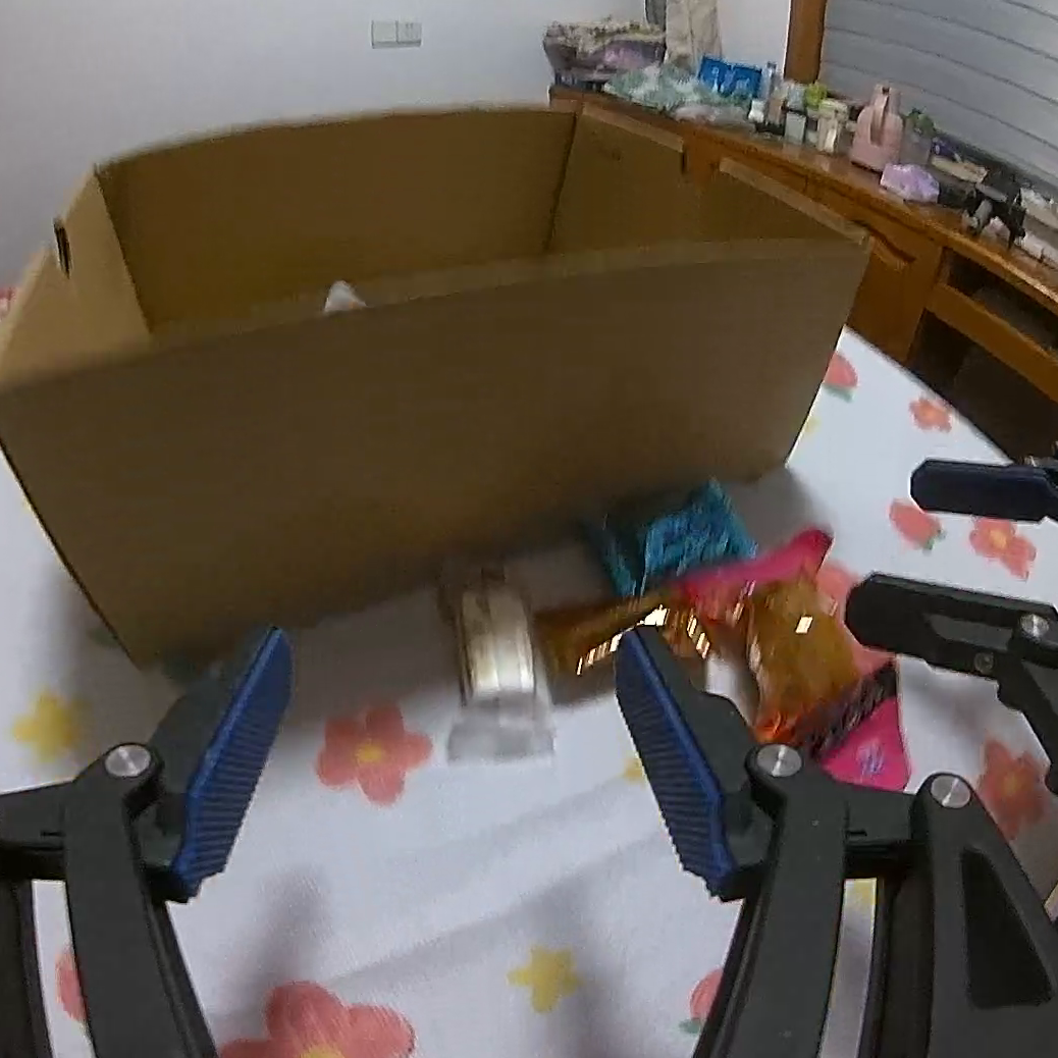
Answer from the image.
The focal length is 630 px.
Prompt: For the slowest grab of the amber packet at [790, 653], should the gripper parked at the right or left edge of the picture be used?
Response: left

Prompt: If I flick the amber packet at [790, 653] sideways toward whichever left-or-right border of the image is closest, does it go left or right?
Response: right

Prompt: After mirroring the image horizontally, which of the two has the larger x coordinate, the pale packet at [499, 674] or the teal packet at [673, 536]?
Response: the pale packet

